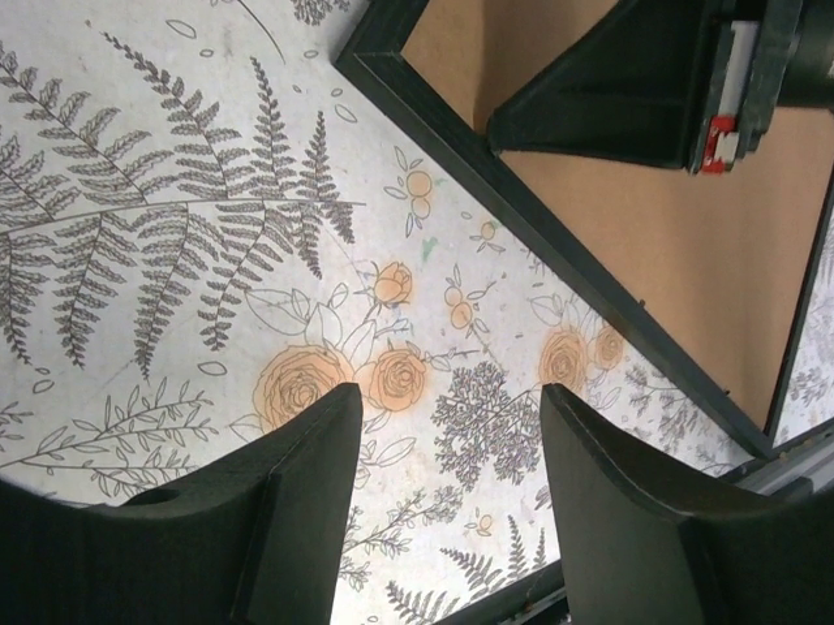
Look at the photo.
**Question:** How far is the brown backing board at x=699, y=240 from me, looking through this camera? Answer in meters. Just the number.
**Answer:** 0.367

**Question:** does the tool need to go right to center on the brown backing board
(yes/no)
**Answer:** yes

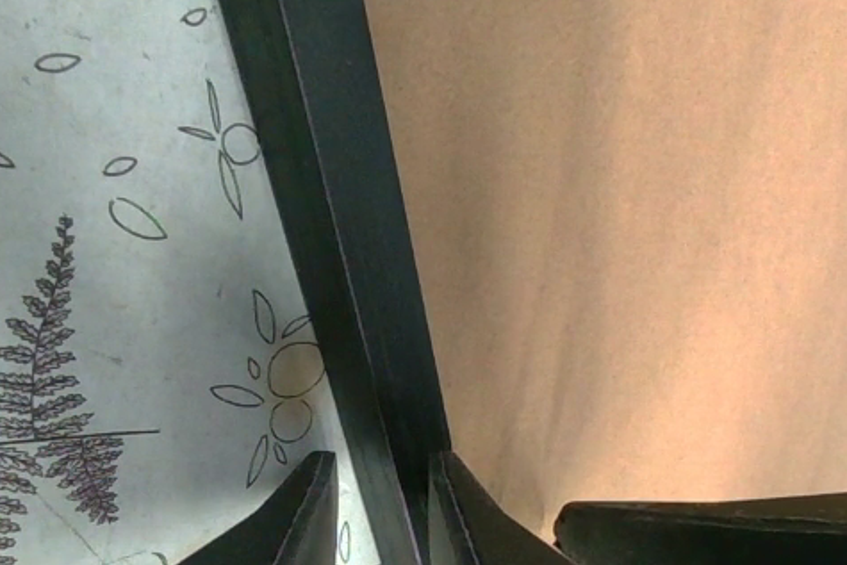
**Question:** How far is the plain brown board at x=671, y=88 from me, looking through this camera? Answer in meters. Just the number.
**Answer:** 0.185

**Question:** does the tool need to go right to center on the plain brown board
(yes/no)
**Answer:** yes

